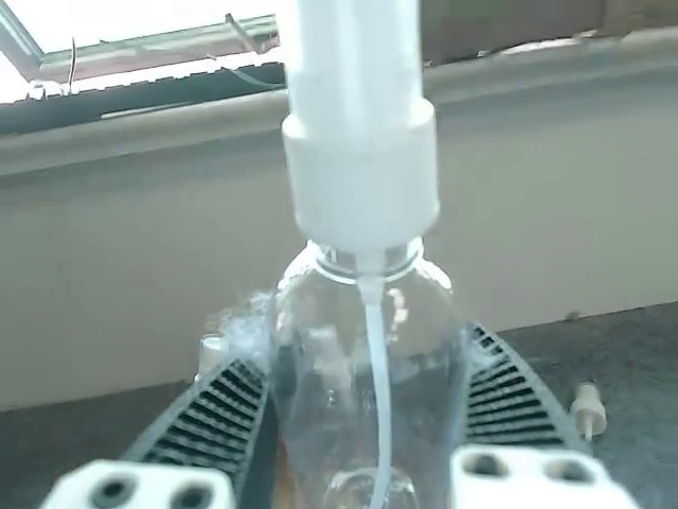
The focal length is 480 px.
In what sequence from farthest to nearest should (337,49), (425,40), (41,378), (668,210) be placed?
1. (41,378)
2. (668,210)
3. (425,40)
4. (337,49)

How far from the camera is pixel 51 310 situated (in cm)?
47.7

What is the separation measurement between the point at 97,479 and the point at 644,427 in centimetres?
38.0

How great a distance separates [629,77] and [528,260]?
0.176 metres

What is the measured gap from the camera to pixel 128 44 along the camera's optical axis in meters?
0.846

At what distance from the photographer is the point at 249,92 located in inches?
15.36

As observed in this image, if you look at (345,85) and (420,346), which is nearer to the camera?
(345,85)

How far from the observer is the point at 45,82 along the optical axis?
0.863 m

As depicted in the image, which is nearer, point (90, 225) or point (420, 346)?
point (420, 346)

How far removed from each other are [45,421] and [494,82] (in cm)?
53.4

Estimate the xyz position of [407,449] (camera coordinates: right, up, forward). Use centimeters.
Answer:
(1.4, -4.1, 10.1)

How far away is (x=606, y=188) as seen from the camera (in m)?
0.434

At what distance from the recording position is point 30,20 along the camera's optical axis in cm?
81.1

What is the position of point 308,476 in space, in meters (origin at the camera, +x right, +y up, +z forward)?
(-0.007, -0.051, 0.111)

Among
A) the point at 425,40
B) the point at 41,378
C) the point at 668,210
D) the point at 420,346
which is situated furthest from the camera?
the point at 41,378

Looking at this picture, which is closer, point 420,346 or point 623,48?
point 420,346

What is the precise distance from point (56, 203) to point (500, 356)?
45.0 centimetres

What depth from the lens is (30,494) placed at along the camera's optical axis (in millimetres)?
395

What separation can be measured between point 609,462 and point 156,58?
883 mm

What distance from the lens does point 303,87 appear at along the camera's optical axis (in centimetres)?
7.3

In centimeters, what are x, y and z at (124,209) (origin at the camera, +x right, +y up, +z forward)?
(-19.7, 4.1, 44.0)

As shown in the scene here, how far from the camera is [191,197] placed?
1.429 feet

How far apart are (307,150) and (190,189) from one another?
38.2 centimetres
